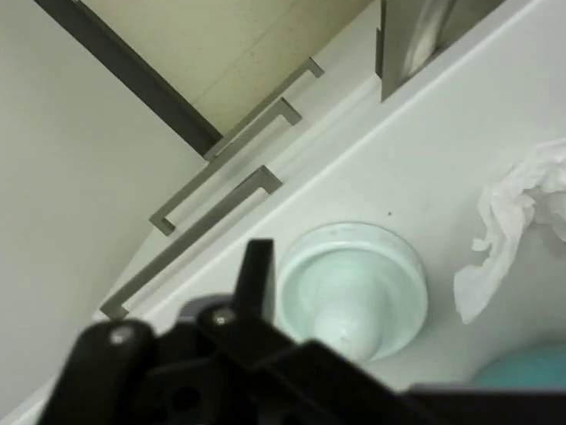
In this photo, of pixel (405, 168) and pixel (74, 107), the more distant one is pixel (74, 107).
The camera sees pixel (490, 141) at a depth of 320 mm.
The estimated distance from pixel (86, 119) to pixel (490, 141) is 792 mm.
A straight line from pixel (405, 168) to pixel (74, 107) would be 766 mm long.
From the viewpoint of this photo, pixel (86, 119) is 964 mm away.
Weighing pixel (255, 198) against pixel (121, 220) for camera distance, the nearer is pixel (255, 198).
Taking depth into account, pixel (255, 198) and pixel (121, 220) are 472 mm apart.
